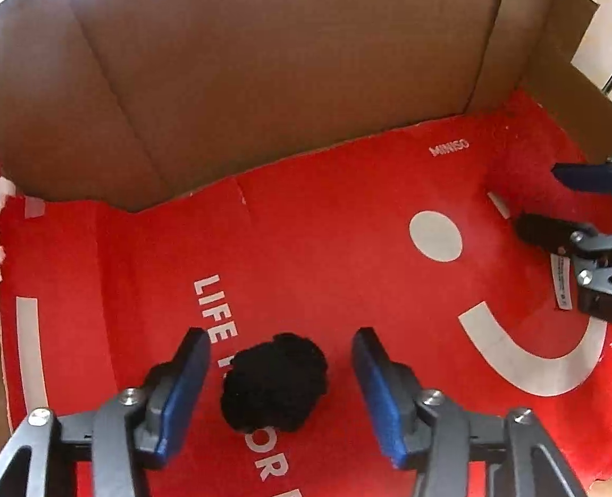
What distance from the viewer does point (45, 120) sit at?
0.305 ft

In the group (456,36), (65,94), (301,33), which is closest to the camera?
(65,94)

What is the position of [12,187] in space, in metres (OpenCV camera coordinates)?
(-0.114, -0.025, 0.087)

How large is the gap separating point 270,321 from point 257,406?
0.154ft

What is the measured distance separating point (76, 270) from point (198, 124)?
0.293 ft

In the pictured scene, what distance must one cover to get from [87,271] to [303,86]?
135 millimetres

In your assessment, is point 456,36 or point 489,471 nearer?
point 489,471

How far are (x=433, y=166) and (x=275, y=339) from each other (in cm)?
14.3

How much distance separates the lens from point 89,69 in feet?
0.29

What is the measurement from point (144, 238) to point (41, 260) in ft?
0.19

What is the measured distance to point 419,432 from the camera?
7.1cm

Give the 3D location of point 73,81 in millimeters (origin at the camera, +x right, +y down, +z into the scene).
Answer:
(-86, -64, 88)

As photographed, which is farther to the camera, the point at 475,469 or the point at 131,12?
the point at 475,469

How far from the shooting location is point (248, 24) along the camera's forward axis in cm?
10.4

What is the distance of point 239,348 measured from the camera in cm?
13.6

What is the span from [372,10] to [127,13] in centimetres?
10.2

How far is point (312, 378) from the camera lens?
0.351 feet

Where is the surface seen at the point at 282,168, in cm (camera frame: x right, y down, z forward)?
(-1.3, -4.5, 18.1)

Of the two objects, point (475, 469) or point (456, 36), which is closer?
point (475, 469)

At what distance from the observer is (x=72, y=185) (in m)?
0.13

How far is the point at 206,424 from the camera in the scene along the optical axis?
11.8 cm

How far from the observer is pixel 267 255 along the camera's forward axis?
157 millimetres

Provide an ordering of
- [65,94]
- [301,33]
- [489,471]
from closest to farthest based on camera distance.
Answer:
[489,471]
[65,94]
[301,33]
